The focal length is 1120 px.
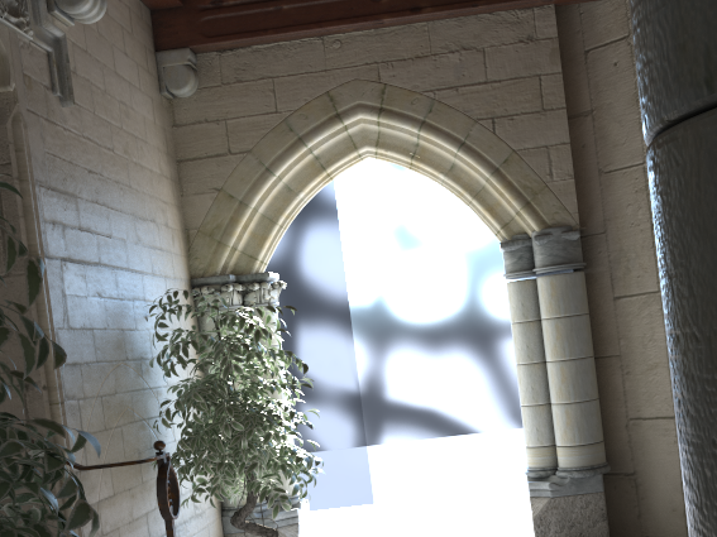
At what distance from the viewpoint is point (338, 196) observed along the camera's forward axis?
8053 millimetres

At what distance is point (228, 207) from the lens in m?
6.23

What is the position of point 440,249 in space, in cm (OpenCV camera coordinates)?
(58, -13, 794)

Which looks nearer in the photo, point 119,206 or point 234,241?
point 119,206

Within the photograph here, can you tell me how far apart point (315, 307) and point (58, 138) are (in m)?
3.63

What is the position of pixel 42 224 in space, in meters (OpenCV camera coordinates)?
(-1.16, -0.16, 4.28)

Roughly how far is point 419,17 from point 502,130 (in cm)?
73

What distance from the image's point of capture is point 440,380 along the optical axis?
7.88 meters

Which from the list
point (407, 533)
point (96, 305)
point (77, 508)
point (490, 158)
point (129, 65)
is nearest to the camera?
point (77, 508)

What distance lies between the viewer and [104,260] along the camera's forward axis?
4883 mm

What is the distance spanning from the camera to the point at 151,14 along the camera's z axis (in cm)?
620

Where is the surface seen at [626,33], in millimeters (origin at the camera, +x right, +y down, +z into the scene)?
(1410, -1230, 5963)

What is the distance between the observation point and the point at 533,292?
6.12 metres

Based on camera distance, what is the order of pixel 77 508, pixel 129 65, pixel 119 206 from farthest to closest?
pixel 129 65
pixel 119 206
pixel 77 508

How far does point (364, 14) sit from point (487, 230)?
90.3 inches

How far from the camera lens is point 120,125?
17.7 ft

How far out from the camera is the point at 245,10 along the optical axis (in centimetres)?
613

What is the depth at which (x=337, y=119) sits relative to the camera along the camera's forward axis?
618cm

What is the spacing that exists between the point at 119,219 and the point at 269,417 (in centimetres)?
114

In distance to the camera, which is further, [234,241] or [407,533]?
[407,533]

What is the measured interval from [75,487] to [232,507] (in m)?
4.39

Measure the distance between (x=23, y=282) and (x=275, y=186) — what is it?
2.27 metres

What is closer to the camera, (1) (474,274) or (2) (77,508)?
(2) (77,508)
